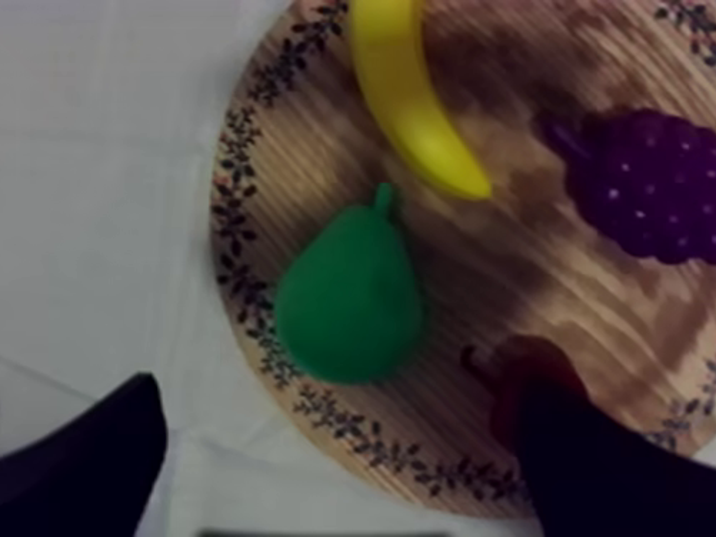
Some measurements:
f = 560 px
The 3D distance between the spot at pixel <469, 67> and the spot at pixel <169, 400> comes to 25.3 cm.
Looking at the spot at pixel <180, 272> and the spot at pixel <470, 126>, what sits nearer the lens is the spot at pixel <470, 126>.
In this image, the depth of the spot at pixel <330, 257> is roughly 23.2 cm.
The spot at pixel <169, 400> and the spot at pixel <469, 67> differ in depth, and the closer of them is the spot at pixel <469, 67>.
The depth of the spot at pixel <550, 247> is 25.4 cm.
